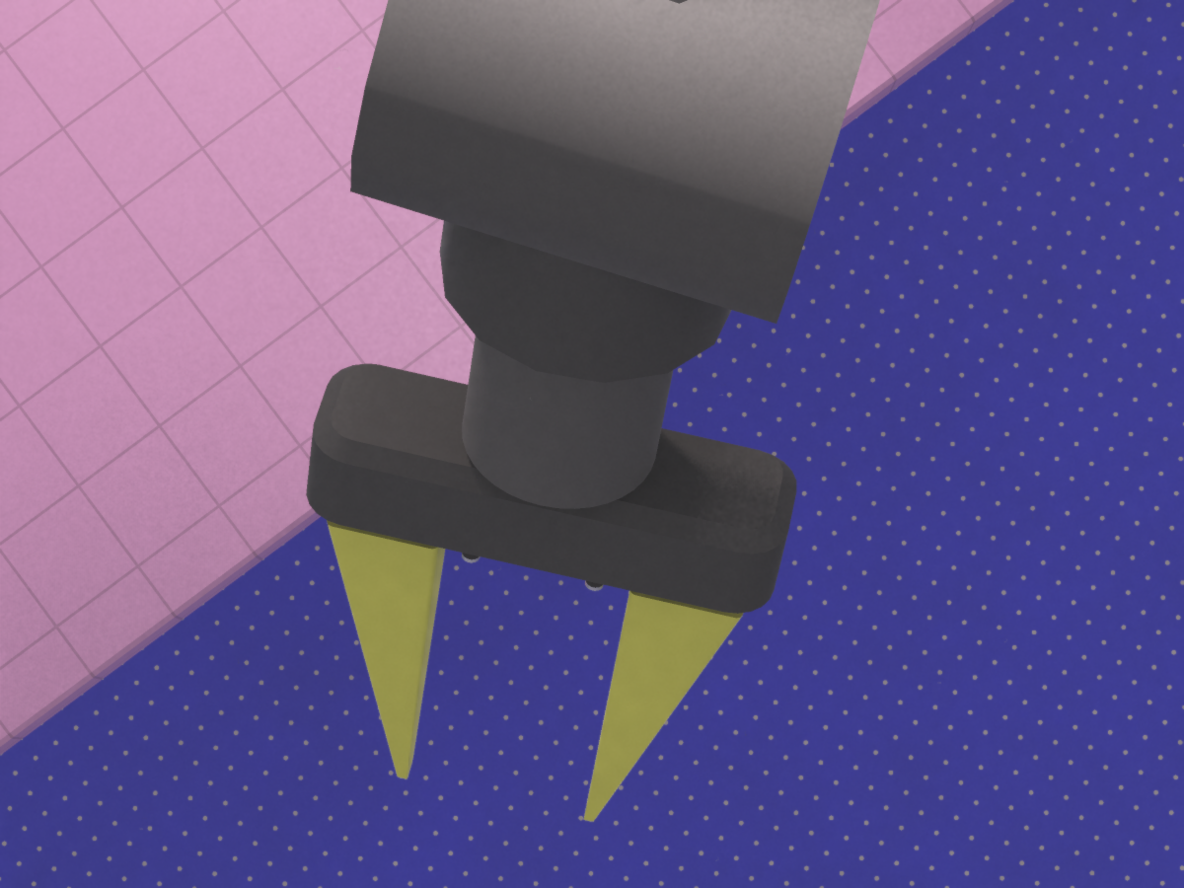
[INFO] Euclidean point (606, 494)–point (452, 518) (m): 0.04
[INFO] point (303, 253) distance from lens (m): 1.42
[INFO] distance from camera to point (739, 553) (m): 0.94
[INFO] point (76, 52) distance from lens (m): 1.43
